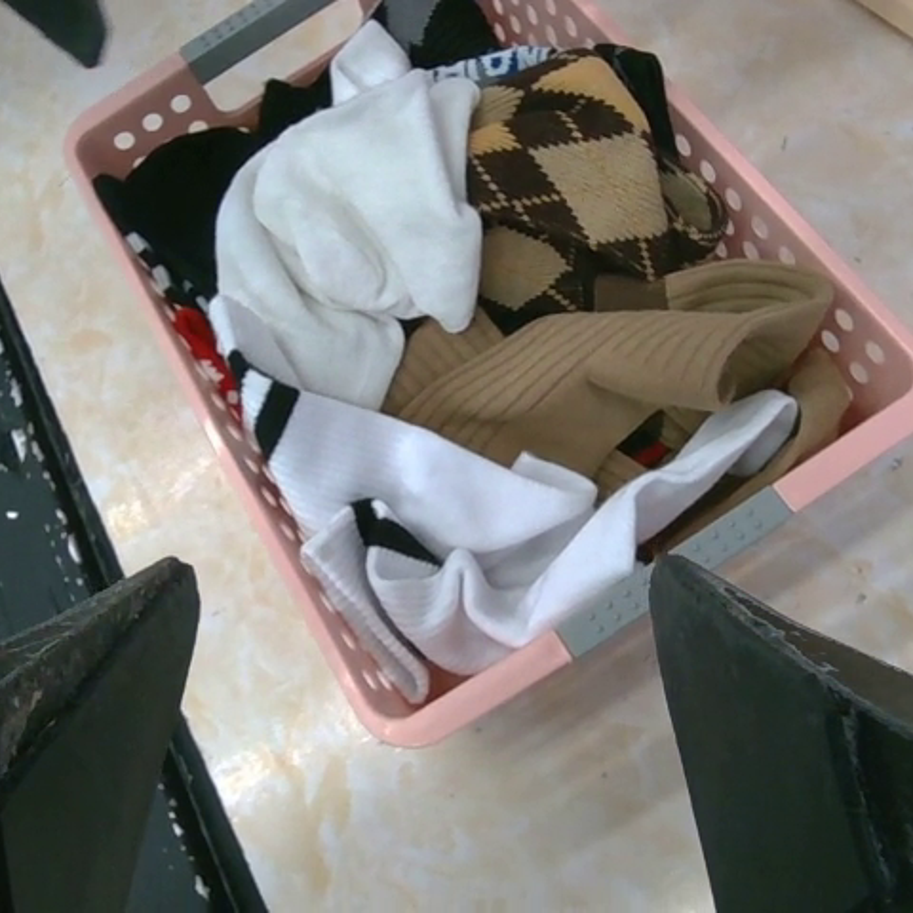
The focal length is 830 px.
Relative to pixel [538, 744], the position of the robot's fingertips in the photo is higher.
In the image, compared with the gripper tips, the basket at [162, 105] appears higher.
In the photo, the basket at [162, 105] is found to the left of the gripper.
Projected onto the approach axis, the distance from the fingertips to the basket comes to 266 mm.
